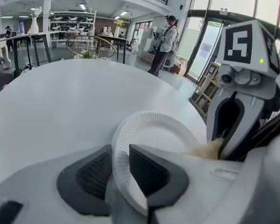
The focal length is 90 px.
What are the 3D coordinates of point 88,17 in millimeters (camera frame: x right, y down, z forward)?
(-1751, -3518, 2166)

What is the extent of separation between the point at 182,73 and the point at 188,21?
6.404 ft

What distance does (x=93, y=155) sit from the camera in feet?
0.25

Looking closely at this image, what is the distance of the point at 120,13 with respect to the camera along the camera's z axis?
3.06 meters

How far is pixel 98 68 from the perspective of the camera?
9.74 inches

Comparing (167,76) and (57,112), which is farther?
(167,76)

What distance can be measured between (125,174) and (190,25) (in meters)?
4.25

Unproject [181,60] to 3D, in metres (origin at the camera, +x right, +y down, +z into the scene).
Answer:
(1.430, -1.648, 2.873)

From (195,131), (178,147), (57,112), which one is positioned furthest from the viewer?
(195,131)

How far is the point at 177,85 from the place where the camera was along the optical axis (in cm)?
229.7

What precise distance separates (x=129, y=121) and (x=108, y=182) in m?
0.08

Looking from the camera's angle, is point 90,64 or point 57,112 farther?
point 90,64

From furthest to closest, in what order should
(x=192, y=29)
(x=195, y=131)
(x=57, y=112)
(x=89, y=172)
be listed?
1. (x=192, y=29)
2. (x=195, y=131)
3. (x=57, y=112)
4. (x=89, y=172)

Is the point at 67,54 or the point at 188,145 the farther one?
the point at 67,54

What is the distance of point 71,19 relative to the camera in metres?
1.87

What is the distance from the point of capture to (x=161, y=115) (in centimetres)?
16.4

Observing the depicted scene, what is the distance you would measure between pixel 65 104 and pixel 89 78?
10.1cm

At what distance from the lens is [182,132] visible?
0.17 m

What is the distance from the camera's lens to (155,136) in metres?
0.15

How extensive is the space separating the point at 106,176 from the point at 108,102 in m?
0.12

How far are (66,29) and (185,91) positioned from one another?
4457mm

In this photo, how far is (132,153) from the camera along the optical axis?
0.10m

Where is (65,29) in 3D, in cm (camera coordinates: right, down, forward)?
(-258.8, -304.1, 199.6)
